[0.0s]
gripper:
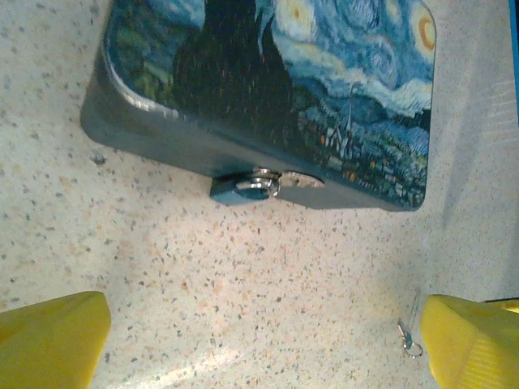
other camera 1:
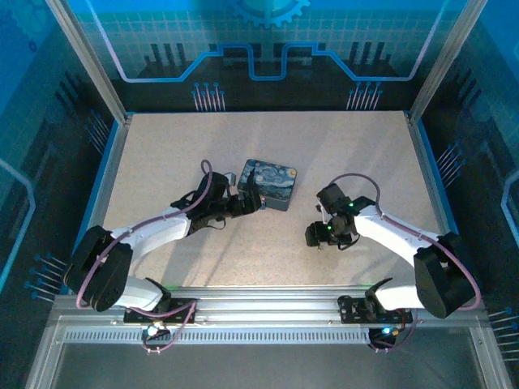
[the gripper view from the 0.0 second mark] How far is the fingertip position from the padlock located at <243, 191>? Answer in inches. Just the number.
3.2

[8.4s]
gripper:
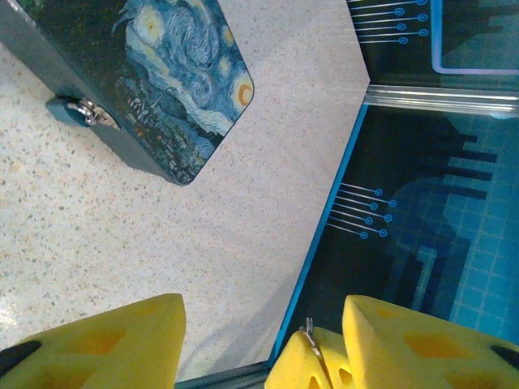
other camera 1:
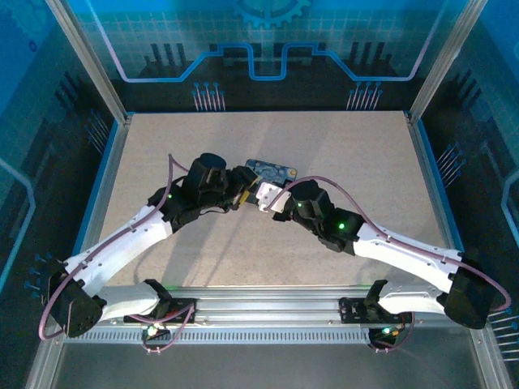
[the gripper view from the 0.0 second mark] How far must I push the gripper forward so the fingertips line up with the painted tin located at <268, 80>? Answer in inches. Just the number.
2.2

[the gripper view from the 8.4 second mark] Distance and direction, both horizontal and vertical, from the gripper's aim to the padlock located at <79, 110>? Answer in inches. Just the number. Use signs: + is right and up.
-5.3, +0.9

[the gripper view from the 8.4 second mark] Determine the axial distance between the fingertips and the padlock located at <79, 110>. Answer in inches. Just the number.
6.3

